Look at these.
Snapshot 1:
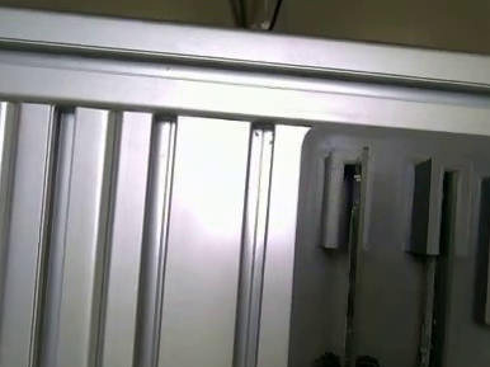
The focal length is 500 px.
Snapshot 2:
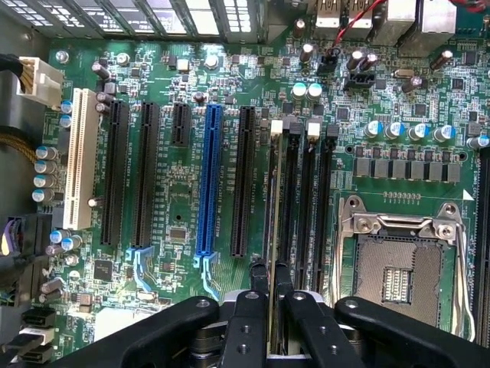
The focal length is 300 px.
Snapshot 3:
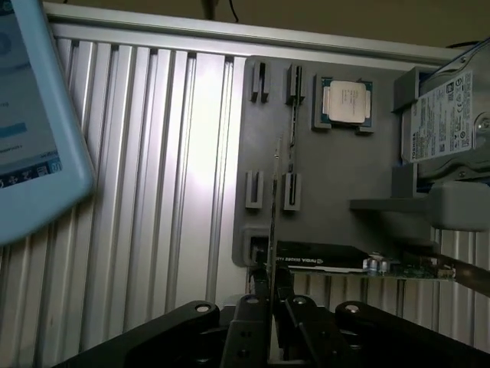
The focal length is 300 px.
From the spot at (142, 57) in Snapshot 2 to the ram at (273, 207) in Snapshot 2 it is 5.1 inches.
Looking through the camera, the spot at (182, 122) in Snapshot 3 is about 12.2 inches away.
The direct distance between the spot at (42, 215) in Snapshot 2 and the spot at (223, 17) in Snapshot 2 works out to 6.3 inches.
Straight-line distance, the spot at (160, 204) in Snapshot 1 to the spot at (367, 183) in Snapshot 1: 3.4 inches.
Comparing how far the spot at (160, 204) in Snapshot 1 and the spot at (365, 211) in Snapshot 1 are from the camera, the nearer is the spot at (365, 211) in Snapshot 1.
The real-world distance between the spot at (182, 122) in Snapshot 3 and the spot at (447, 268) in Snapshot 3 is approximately 10.7 inches.
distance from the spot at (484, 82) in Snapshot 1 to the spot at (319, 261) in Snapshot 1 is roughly 4.1 inches
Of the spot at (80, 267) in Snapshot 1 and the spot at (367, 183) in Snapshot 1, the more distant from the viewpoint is the spot at (80, 267) in Snapshot 1.
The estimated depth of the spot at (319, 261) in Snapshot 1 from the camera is 7.5 inches.
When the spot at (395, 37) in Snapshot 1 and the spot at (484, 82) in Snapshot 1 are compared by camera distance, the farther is the spot at (395, 37) in Snapshot 1.
